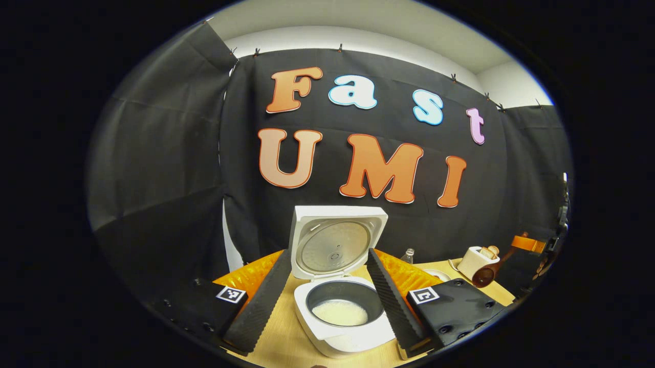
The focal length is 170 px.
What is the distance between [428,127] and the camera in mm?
645

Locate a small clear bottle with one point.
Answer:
(408, 255)

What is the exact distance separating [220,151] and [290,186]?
0.46m

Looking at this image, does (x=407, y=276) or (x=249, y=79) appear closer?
(x=407, y=276)

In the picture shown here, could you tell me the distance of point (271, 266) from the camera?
11.0 cm

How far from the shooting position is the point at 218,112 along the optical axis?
0.66 m

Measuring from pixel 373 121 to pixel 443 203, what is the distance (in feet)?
1.93

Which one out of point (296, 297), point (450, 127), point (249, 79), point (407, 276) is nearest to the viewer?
point (407, 276)

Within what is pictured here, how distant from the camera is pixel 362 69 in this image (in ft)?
2.08

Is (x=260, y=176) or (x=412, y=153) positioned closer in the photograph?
(x=412, y=153)

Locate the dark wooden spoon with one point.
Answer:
(486, 275)

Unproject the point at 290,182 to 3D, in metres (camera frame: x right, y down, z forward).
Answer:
(-0.172, -0.018, 0.770)

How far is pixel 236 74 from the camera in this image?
682 millimetres

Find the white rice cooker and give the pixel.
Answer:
(337, 327)

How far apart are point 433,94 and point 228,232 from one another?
149.7cm

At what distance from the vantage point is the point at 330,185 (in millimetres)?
742

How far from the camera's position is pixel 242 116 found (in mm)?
751

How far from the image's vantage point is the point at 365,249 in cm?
43.7

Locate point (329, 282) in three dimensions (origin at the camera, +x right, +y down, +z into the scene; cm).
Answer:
(0.8, 32.5, 40.5)

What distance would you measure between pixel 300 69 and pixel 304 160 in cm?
59.0
